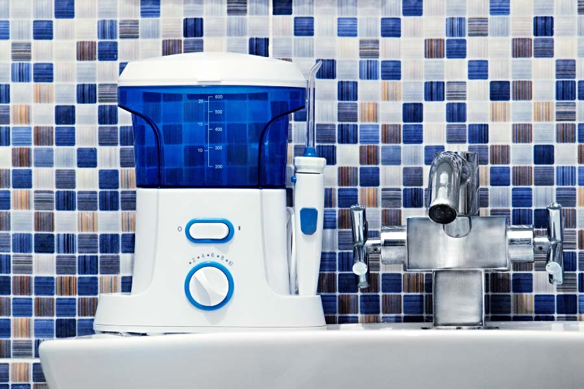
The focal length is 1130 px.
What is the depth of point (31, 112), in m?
1.013
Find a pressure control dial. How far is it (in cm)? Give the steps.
Pixel: (209, 286)
Edges: (189, 301), (228, 270)
Span in pixels = √((228 − 189)² + (301 − 270)²) = 50 px
Real span ≈ 4.0 cm
Distance = focal length × real span / span in pixels = 1130 × 4.0 / 50 = 90.4 cm
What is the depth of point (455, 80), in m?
1.006
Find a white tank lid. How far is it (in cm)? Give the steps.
Pixel: (212, 71)
Edges: (122, 71), (302, 72)
Span in pixels = √((302 − 122)² + (72 − 71)²) = 180 px
Real span ≈ 14.4 cm
Distance = focal length × real span / span in pixels = 1130 × 14.4 / 180 = 90.4 cm
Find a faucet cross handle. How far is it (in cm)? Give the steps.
Pixel: (553, 244)
Edges: (552, 203), (553, 284)
Span in pixels = √((553 − 552)² + (284 − 203)²) = 81 px
Real span ≈ 6.6 cm
Distance = focal length × real span / span in pixels = 1130 × 6.6 / 81 = 92.1 cm
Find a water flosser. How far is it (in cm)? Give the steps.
Pixel: (308, 203)
Edges: (308, 294), (318, 63)
Span in pixels = √((318 − 308)² + (294 − 63)²) = 231 px
Real span ≈ 19.0 cm
Distance = focal length × real span / span in pixels = 1130 × 19.0 / 231 = 92.9 cm
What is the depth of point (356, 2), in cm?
100.9
